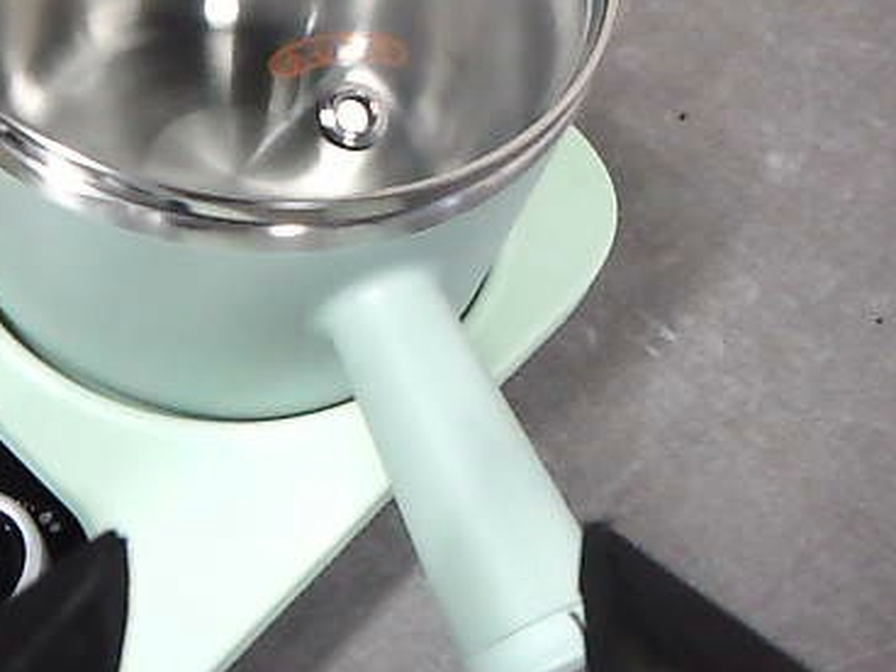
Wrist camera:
From the wrist camera, does the steel pot at (164, 196) show up left or right of the gripper?
=> Left.
How much does the wrist need to advance for the fingertips to be even with the steel pot at (164, 196) (cm)?
=> ~8.8 centimeters.
